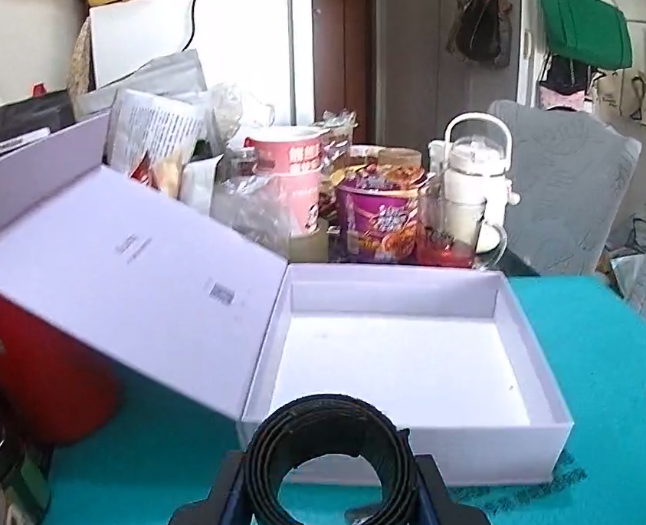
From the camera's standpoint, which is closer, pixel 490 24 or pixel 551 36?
pixel 551 36

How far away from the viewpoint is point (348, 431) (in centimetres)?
11.2

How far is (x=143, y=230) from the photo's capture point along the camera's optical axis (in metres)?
0.383

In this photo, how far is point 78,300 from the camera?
11.08 inches

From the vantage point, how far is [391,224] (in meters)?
0.608

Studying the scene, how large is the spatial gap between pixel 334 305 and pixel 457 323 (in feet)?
0.427

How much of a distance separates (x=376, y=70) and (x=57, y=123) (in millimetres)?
3770

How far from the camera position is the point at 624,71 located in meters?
1.877

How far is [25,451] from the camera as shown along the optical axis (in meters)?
0.265

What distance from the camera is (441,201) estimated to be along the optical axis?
54.2 cm

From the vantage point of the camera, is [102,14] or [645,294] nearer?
[645,294]

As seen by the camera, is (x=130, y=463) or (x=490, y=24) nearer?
(x=130, y=463)

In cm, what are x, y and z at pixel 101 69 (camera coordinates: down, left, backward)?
(-46.7, 50.2, -94.2)

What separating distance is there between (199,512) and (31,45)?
963 mm

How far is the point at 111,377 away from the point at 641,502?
43.8 centimetres

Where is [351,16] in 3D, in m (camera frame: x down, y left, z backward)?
(-2.135, -0.236, -3.656)

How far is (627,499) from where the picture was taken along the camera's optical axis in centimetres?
26.0

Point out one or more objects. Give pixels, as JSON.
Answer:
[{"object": "open white box", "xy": [526, 421]}]
